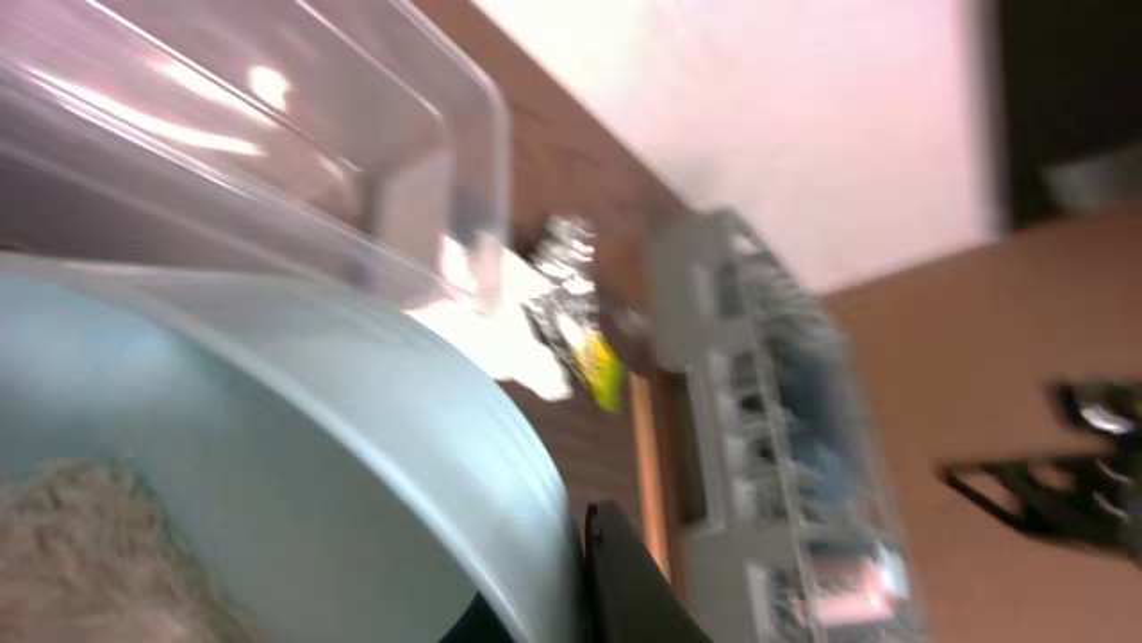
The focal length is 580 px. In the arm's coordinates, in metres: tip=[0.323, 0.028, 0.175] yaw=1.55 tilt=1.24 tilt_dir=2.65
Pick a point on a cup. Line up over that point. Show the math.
Cup: at (268, 467)
Going straight down, the gripper lands at: (438, 547)
Gap right in the image ≈ -0.025 m
Gap up in the image ≈ 0.013 m
Image right, in the arm's axes = (cos(yaw), sin(yaw)) = (cos(1.55), sin(1.55)) = (0.021, 1.000)
Image up, in the arm's axes = (-sin(yaw), cos(yaw)) = (-1.000, 0.021)
Move = gap right · image right + gap up · image up = -0.025 · (0.021, 1.000) + 0.013 · (-1.000, 0.021) = (-0.014, -0.025) m
Goal = tip + move = (0.323, 0.028) + (-0.014, -0.025) = (0.309, 0.003) m
Distance to move = √((-0.014)² + (-0.025)²) = 0.029 m
Lined up already (within 0.02 m)? 0.029 ≥ 0.02, so no
